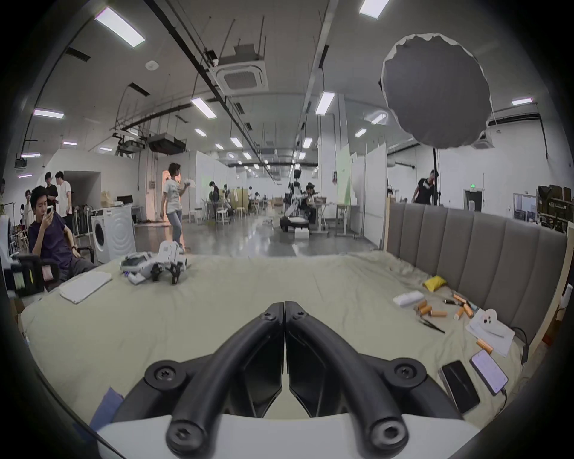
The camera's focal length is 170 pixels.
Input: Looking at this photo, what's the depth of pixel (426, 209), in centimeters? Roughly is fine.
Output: 69
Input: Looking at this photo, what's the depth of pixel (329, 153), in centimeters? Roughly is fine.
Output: 551
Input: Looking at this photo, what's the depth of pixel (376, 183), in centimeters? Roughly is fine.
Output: 265
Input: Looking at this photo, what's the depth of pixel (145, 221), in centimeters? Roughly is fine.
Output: 532
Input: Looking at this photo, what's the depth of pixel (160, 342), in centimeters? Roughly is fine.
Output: 31
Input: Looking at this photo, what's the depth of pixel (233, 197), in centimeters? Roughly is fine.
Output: 645
